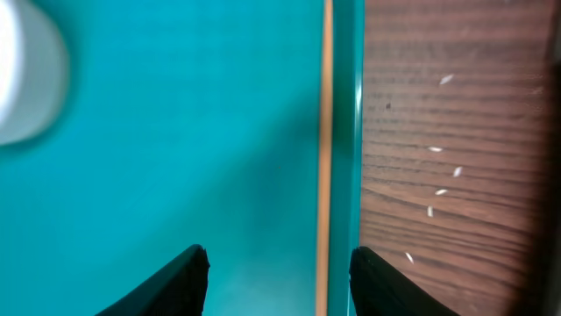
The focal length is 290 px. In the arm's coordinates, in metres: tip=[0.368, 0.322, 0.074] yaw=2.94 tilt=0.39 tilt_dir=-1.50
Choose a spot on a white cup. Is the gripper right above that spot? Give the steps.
White cup: at (33, 58)
Going straight down, the gripper lands at: (293, 205)
Error right in the image ≈ -0.144 m
Error up in the image ≈ 0.085 m
Image right, in the arm's axes = (cos(yaw), sin(yaw)) = (cos(2.94), sin(2.94)) = (-0.980, 0.200)
Image up, in the arm's axes = (-sin(yaw), cos(yaw)) = (-0.200, -0.980)
Move = error right * image right + error up * image up = -0.144 * (-0.980, 0.200) + 0.085 * (-0.200, -0.980) = (0.124, -0.112) m
Goal = tip + move = (0.368, 0.322) + (0.124, -0.112) = (0.492, 0.210) m
Length of the move = sqrt(0.124^2 + (-0.112)^2) = 0.167 m
Lined up (within 0.02 m)? 0.167 >= 0.02, so no
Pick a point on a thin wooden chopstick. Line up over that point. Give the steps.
Thin wooden chopstick: at (326, 101)
Going straight down, the gripper lands at: (293, 205)
Error right in the image ≈ 0.020 m
Error up in the image ≈ 0.064 m
Image right, in the arm's axes = (cos(yaw), sin(yaw)) = (cos(2.94), sin(2.94)) = (-0.980, 0.200)
Image up, in the arm's axes = (-sin(yaw), cos(yaw)) = (-0.200, -0.980)
Move = error right * image right + error up * image up = 0.020 * (-0.980, 0.200) + 0.064 * (-0.200, -0.980) = (-0.032, -0.059) m
Goal = tip + move = (0.368, 0.322) + (-0.032, -0.059) = (0.336, 0.263) m
Length of the move = sqrt((-0.032)^2 + (-0.059)^2) = 0.067 m
Lined up to begin with (within 0.02 m)? 0.067 >= 0.02, so no
